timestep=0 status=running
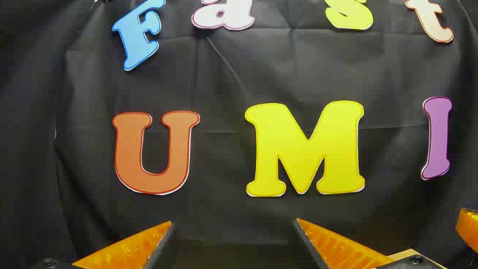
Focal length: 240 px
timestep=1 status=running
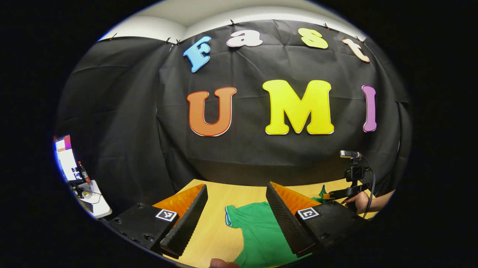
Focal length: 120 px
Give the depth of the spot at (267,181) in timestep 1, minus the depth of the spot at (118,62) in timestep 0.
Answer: -21.0 centimeters
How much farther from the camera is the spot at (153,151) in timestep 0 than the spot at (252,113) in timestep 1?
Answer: 12.4 centimeters
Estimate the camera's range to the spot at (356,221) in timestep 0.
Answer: 59.4 centimeters
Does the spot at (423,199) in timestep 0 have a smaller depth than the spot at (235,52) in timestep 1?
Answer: yep
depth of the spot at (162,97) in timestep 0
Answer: 74.9 centimeters
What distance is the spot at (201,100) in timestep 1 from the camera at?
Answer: 67.2 centimeters
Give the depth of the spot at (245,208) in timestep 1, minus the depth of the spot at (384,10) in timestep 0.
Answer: -21.4 centimeters
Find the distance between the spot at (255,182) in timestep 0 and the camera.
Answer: 64.2 centimeters
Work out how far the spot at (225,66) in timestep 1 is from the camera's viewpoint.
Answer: 62.7 centimeters
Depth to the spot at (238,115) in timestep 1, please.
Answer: 60.5 centimeters
